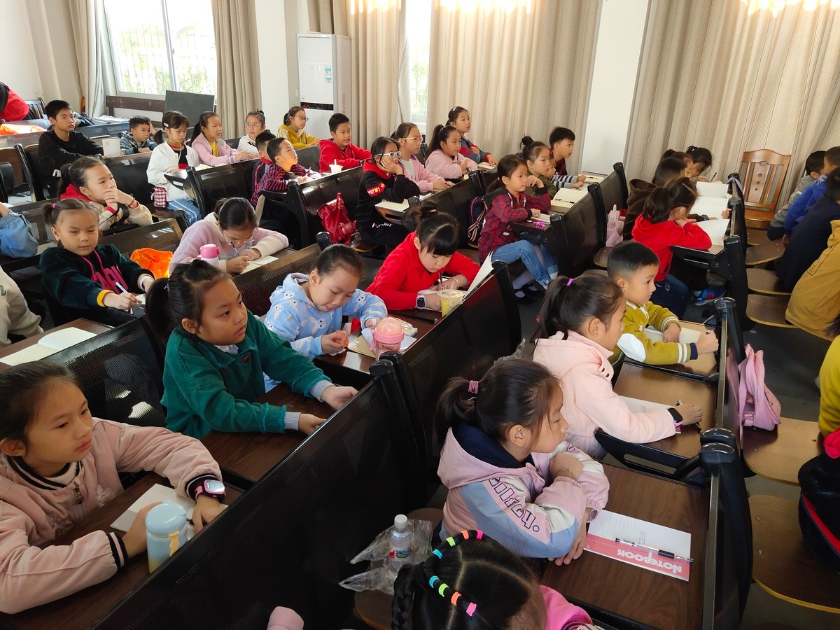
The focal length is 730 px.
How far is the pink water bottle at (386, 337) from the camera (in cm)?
224.8
